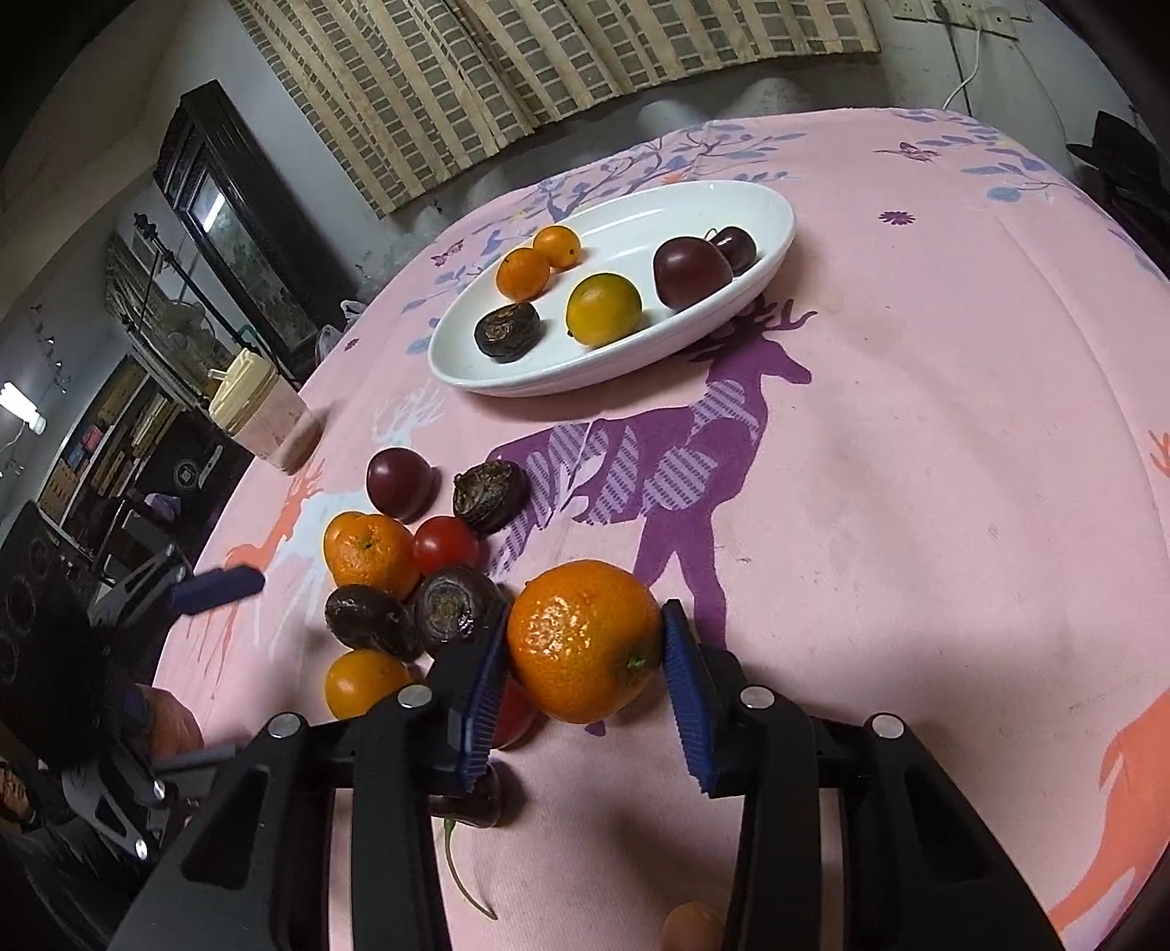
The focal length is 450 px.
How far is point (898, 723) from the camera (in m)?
0.06
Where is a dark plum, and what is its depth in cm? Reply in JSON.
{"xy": [399, 480], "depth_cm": 22.3}
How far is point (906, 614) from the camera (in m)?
0.10
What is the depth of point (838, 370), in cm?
16.2
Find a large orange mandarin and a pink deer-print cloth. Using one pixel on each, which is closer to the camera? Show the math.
Large orange mandarin: pixel (583, 637), depth: about 9.8 cm
Pink deer-print cloth: pixel (915, 476), depth: about 12.2 cm
Comparison: 9.8 < 12.2
Closer: large orange mandarin
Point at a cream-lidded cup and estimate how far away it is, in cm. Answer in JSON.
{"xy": [253, 410], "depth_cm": 32.7}
